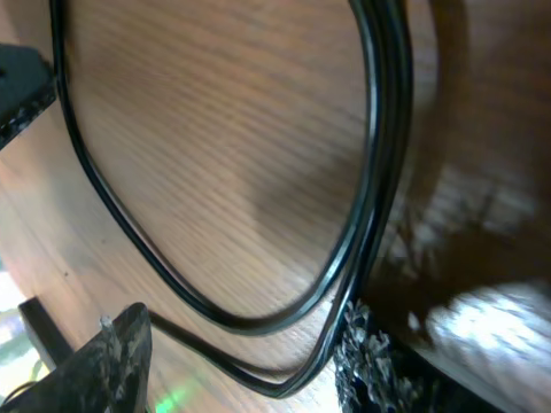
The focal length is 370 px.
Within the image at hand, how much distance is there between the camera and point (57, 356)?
1.190ft

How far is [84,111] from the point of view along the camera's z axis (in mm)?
153

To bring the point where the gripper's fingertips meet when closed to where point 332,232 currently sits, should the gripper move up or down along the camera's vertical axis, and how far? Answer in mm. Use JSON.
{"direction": "up", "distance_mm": 28}

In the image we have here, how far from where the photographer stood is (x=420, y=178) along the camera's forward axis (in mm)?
72

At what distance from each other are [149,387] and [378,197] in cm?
21.7

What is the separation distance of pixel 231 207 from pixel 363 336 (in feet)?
0.175

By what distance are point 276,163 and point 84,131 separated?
11.2cm

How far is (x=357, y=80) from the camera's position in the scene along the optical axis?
73 millimetres

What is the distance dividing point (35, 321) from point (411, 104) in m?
0.461

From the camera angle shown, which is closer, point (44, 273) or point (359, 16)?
point (359, 16)

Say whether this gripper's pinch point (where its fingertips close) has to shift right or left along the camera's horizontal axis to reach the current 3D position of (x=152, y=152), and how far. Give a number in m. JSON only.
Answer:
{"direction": "left", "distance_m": 0.034}

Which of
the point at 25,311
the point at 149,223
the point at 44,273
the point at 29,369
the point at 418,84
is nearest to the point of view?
the point at 418,84

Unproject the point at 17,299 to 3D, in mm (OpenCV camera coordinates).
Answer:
(-608, 222, 818)

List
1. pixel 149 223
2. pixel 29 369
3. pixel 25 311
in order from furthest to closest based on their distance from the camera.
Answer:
pixel 29 369 → pixel 25 311 → pixel 149 223

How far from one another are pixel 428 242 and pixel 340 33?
0.044 m

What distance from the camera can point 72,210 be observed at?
0.212 meters

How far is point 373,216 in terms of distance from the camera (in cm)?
7.9

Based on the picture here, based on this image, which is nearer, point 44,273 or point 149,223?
point 149,223

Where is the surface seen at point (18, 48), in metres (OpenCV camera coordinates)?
(-0.096, -0.060, 0.130)

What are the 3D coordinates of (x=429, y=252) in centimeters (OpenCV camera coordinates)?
(3.0, 0.9, 7.7)

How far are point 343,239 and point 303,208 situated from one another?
1.3cm

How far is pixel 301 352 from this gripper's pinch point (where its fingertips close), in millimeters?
29

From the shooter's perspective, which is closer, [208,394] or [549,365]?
[549,365]

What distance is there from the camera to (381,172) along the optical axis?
0.243 feet

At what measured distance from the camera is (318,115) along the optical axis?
0.265ft

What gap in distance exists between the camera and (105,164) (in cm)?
15.8

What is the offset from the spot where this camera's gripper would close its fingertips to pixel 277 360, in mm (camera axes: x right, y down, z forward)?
(11, 17, 30)
